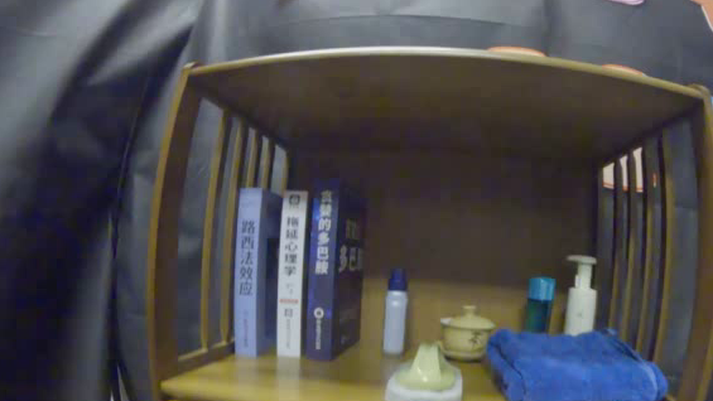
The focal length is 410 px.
Estimate, in the real 3D scene, the distance from the worktop at (x=299, y=396) to the point at (x=531, y=6). Answer: Estimated: 36.1 inches.
Estimate, in the real 3D scene, the distance from the point at (x=538, y=347) to the point at (x=100, y=180). Answer: Estimated: 31.3 inches.
Estimate, in the real 3D scene, the distance from the point at (x=489, y=376) to the point at (x=695, y=235). Answer: Estimated: 21.5 inches.
Estimate, in the real 3D scene, the distance from the point at (x=302, y=257) to the point at (x=529, y=399). Answer: Estimated: 13.6 inches.
